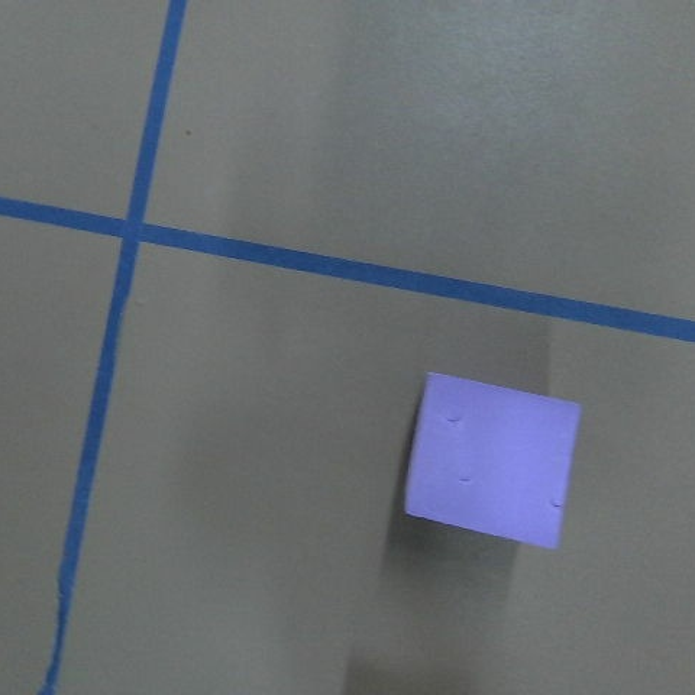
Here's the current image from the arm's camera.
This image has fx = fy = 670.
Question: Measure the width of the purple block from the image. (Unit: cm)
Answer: 6.3 centimeters

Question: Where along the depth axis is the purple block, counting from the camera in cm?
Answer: 27.8 centimeters

